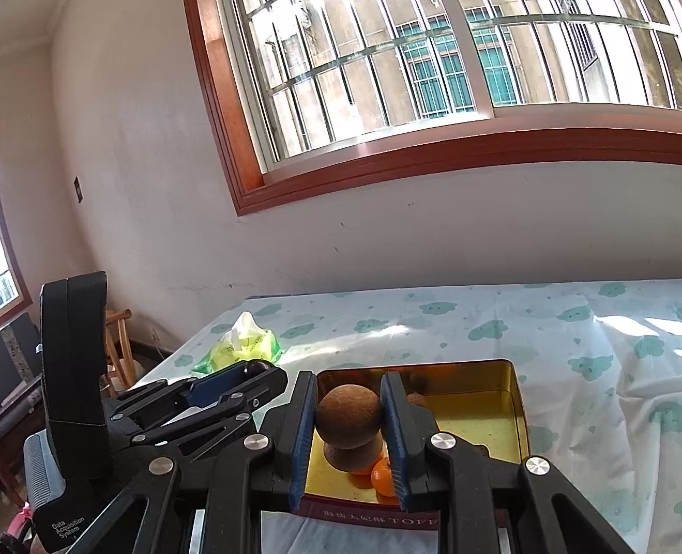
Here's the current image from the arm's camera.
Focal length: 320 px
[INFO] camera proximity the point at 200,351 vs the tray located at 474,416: The tray located at 474,416
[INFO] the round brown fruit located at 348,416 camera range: 10 cm
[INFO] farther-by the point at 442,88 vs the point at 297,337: 15 cm
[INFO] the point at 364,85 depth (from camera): 84 cm
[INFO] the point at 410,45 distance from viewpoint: 72 cm
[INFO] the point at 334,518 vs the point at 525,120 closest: The point at 334,518
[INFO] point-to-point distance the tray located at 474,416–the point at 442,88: 81 cm
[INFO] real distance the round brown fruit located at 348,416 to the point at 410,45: 96 cm
